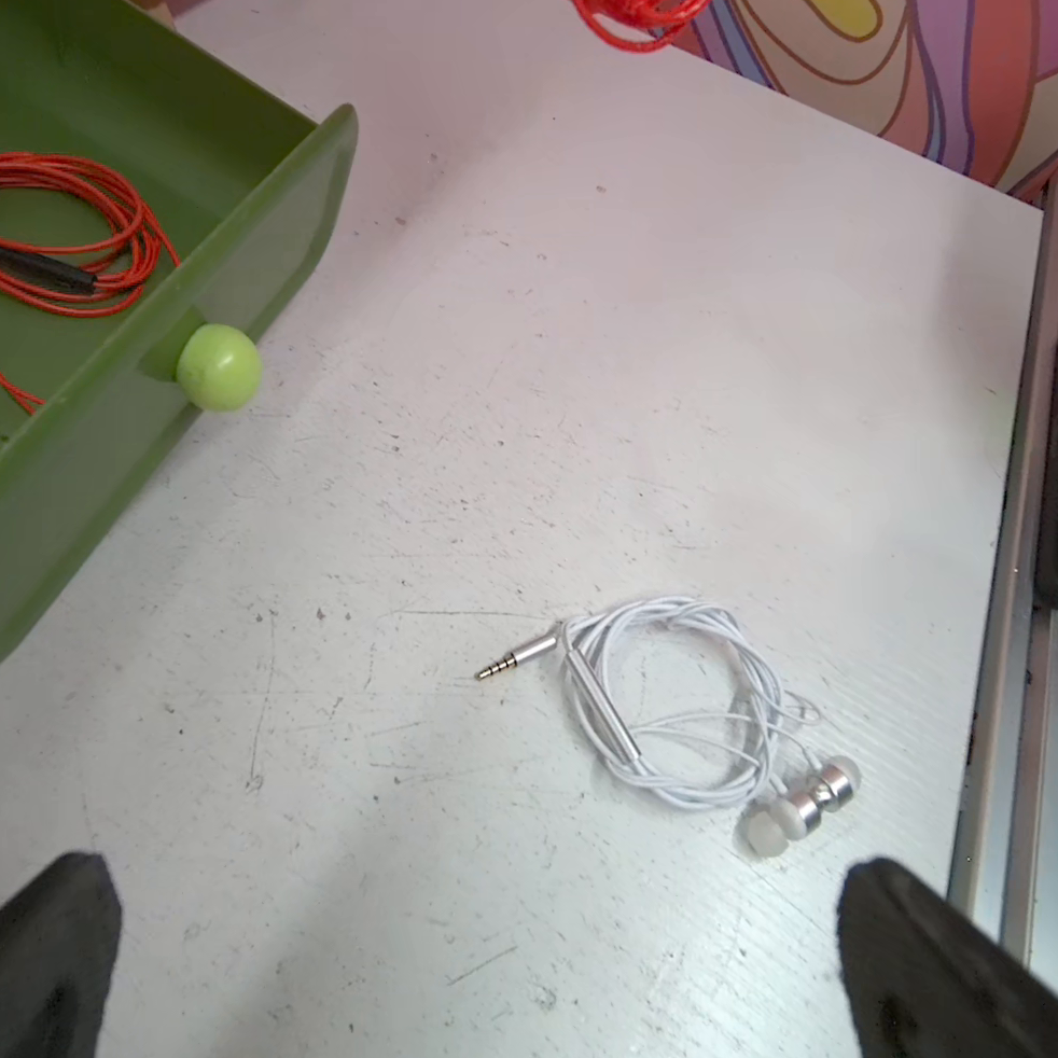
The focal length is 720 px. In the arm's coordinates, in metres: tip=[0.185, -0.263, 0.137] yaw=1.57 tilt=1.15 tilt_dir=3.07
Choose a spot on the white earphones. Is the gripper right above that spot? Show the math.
White earphones: pixel (678, 706)
Going straight down, the gripper lands at: (427, 1002)
Error right in the picture ≈ 0.083 m
Error up in the picture ≈ 0.082 m
Picture right, in the arm's axes = (cos(yaw), sin(yaw)) = (cos(1.57), sin(1.57)) = (0.001, 1.000)
Picture up, in the arm's axes = (-sin(yaw), cos(yaw)) = (-1.000, 0.001)
Move = error right × picture right + error up × picture up = 0.083 × (0.001, 1.000) + 0.082 × (-1.000, 0.001) = (-0.082, 0.083) m
Goal = tip + move = (0.185, -0.263) + (-0.082, 0.083) = (0.103, -0.180) m
Distance to move = √((-0.082)² + 0.083²) = 0.117 m
Lined up (within 0.02 m)? 0.117 ≥ 0.02, so no
